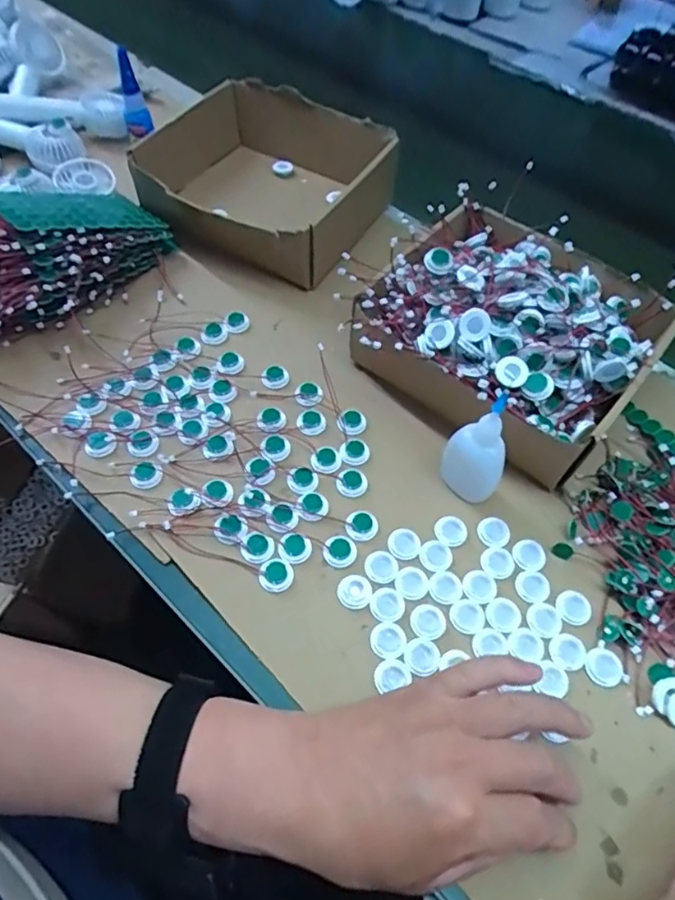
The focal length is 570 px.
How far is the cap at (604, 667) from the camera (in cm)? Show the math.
Endpoints: (604, 648), (604, 687)
Actual size ≈ 2.6 cm
Size in the image = 687 − 648 = 39 px
Distance from the camera = focal length × actual size ÷ size in the image = 570 × 2.6 ÷ 39 = 38.0 cm
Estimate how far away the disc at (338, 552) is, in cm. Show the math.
Endpoints: (322, 552), (357, 552)
Actual size ≈ 2.4 cm
Size in the image = 357 − 322 = 35 px
Distance from the camera = focal length × actual size ÷ size in the image = 570 × 2.4 ÷ 35 = 39.1 cm
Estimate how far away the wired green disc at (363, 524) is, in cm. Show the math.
Endpoints: (345, 526), (378, 526)
Actual size ≈ 2.4 cm
Size in the image = 378 − 345 = 33 px
Distance from the camera = focal length × actual size ÷ size in the image = 570 × 2.4 ÷ 33 = 41.5 cm
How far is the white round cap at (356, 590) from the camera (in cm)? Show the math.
Endpoints: (336, 592), (372, 592)
Actual size ≈ 2.4 cm
Size in the image = 372 − 336 = 36 px
Distance from the camera = focal length × actual size ÷ size in the image = 570 × 2.4 ÷ 36 = 38.0 cm
